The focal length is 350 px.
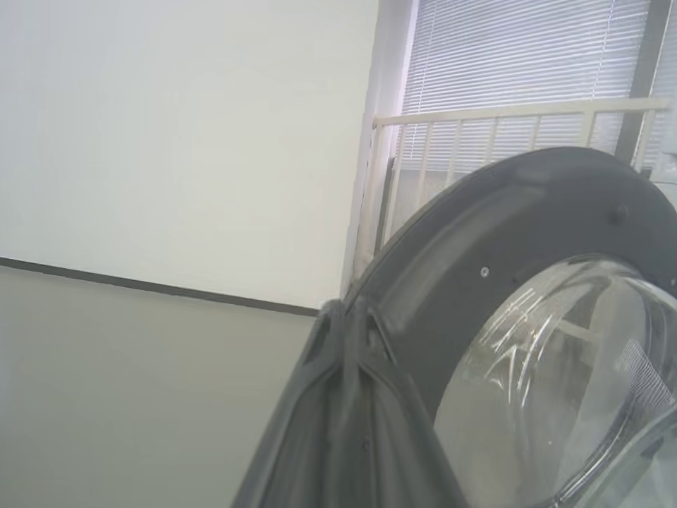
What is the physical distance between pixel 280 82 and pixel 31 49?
105.8cm

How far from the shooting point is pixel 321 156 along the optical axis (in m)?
1.534

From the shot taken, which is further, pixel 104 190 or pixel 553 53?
pixel 104 190

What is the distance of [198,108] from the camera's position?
4.952ft

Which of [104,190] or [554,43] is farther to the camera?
[104,190]

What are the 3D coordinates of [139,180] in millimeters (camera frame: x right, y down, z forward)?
(-881, -328, 1579)

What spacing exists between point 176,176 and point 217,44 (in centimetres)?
57.3

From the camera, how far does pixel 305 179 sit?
1557mm

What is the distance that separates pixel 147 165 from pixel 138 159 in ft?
0.148

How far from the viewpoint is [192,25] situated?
1.438 meters

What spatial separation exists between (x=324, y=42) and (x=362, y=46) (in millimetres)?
157

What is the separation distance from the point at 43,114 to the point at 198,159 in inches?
27.44

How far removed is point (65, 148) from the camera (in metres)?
1.558

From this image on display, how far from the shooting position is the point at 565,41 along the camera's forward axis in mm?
1234

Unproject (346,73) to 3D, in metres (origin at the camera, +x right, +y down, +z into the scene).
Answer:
(0.038, -0.755, 1.458)

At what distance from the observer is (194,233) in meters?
1.620

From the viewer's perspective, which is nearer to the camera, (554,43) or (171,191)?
(554,43)

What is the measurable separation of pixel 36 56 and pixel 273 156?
107.8 centimetres

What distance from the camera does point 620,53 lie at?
111.2 centimetres

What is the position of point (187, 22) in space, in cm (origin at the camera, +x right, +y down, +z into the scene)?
(-61.0, -94.1, 143.7)

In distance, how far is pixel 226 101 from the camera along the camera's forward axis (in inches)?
59.03
